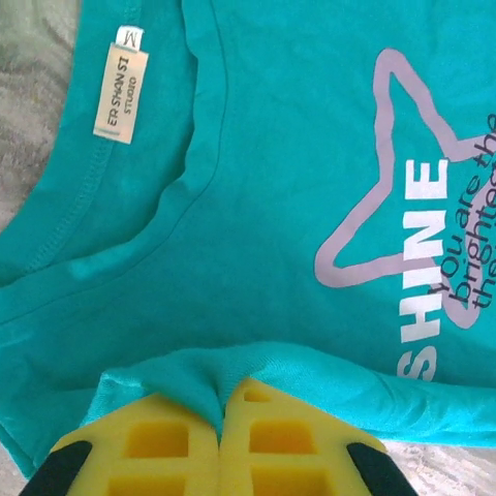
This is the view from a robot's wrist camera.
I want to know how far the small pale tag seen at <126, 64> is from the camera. approx. 17.0 cm
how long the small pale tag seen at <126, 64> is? approx. 3.8 cm
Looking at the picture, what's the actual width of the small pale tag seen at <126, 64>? approx. 1.5 cm
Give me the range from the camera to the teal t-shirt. approx. 21.1 cm
